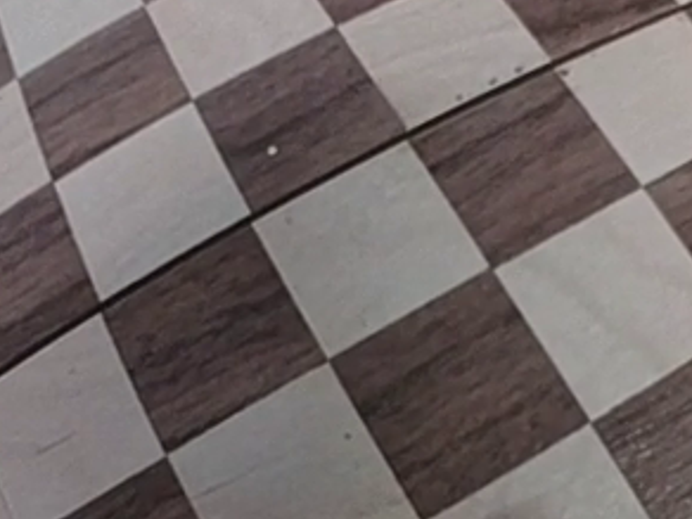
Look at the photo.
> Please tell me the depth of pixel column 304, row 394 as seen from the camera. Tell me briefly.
Maybe 12.8 cm.
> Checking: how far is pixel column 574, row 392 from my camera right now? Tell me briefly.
About 12.2 cm from the camera.
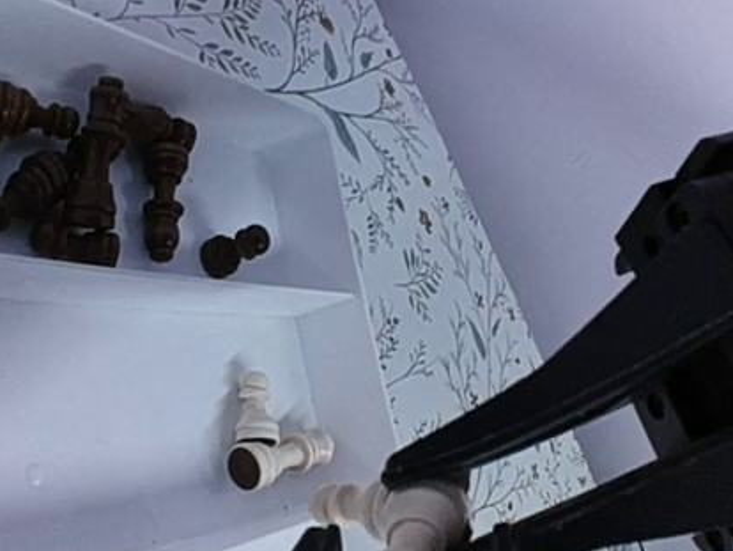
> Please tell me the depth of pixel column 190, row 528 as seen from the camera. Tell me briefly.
Maybe 18.1 cm.
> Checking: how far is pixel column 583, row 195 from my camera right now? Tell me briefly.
About 50.6 cm from the camera.
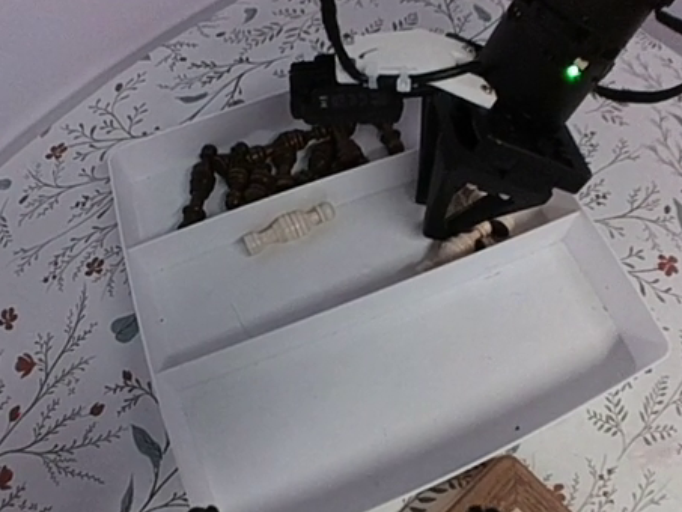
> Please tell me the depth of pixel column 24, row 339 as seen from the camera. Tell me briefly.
Maybe 29.1 cm.
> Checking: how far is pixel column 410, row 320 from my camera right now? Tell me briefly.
About 29.2 cm from the camera.
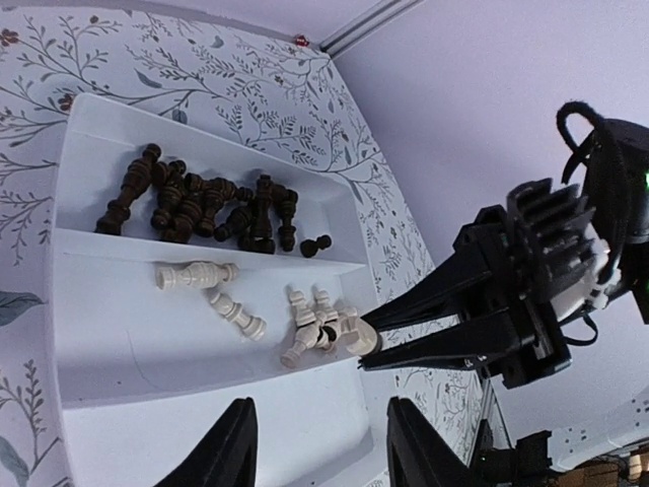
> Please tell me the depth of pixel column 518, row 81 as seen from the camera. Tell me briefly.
Maybe 45.9 cm.
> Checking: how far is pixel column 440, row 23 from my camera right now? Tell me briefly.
About 49.0 cm from the camera.
